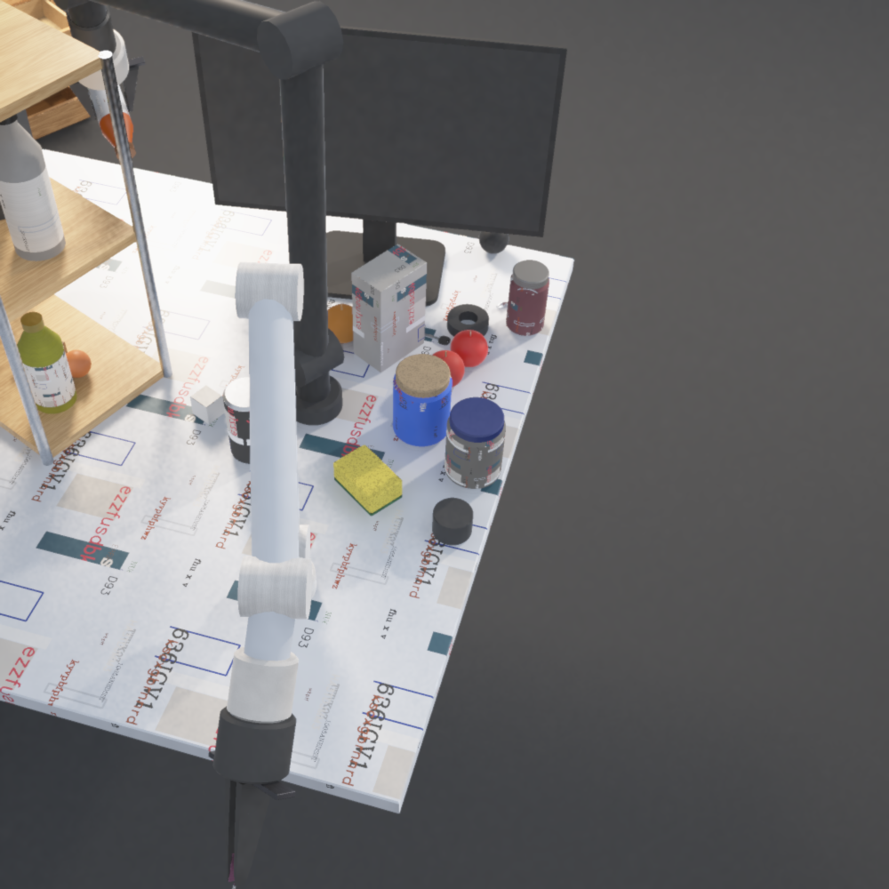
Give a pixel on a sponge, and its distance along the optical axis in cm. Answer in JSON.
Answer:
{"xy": [368, 480], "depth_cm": 165.8}

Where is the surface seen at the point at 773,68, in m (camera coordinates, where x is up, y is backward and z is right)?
(1.184, -3.700, 1.038)

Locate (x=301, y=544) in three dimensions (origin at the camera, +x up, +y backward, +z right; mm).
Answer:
(-126, -1482, -180)

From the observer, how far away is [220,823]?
2008 mm

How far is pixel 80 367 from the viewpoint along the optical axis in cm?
177.4

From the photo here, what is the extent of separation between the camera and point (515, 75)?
1712 mm

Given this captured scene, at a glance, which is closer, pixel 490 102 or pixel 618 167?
pixel 490 102

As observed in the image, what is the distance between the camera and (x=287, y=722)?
1.197 metres

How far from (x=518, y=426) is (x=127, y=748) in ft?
3.070

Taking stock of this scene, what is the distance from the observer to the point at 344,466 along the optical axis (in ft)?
5.491

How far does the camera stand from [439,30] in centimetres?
377.6

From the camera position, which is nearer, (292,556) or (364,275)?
(292,556)

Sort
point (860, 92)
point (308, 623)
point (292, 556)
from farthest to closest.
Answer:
point (860, 92), point (308, 623), point (292, 556)

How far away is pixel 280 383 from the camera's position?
1.251 metres

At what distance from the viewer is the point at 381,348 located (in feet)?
5.953

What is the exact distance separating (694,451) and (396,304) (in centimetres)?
107.4

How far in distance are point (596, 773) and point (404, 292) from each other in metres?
0.937

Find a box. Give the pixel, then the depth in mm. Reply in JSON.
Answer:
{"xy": [388, 307], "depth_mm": 1766}

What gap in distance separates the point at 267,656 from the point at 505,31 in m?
3.052
